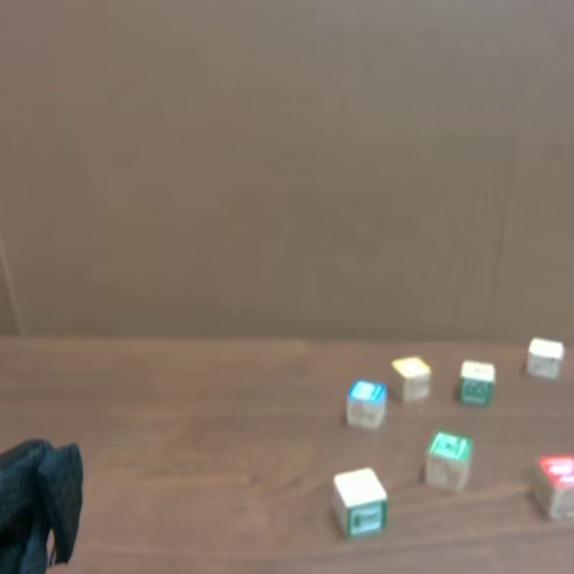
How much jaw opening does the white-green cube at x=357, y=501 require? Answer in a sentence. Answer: For the white-green cube at x=357, y=501, the width is 3.7 centimeters.
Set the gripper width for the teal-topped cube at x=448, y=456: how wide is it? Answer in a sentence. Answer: For the teal-topped cube at x=448, y=456, the width is 3.2 centimeters.
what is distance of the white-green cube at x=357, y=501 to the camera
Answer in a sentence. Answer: The white-green cube at x=357, y=501 is at a depth of 35.9 centimeters.
